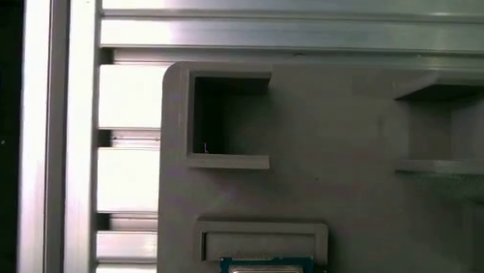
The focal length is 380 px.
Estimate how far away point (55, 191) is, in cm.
18.5
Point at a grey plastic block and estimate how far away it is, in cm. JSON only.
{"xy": [467, 117], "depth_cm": 16.4}
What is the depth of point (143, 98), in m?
0.19
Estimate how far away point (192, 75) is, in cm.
14.2
